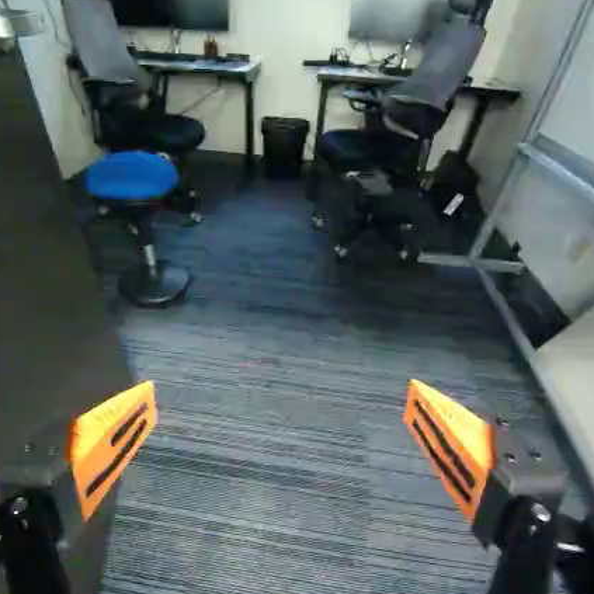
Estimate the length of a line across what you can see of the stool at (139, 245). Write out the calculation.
Real span ≈ 59.4 cm
Edge pixels: (128, 152), (147, 306)
Span in the image = √((147 - 128)² + (306 - 152)²) = 155 px
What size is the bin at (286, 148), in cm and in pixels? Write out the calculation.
Real span ≈ 30.9 cm
Edge pixels: (264, 148), (304, 148)
Span in the image = 304 - 264 = 40 px
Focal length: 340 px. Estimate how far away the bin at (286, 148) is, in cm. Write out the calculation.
Distance from the camera = focal length · real span / span in the image = 340 · 30.9 / 40 = 262.6 cm
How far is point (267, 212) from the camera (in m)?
2.258
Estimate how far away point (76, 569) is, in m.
0.672
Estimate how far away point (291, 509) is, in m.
0.920
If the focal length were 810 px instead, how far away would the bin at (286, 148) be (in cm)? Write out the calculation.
Distance from the camera = focal length · real span / span in the image = 810 · 30.9 / 40 = 625.7 cm
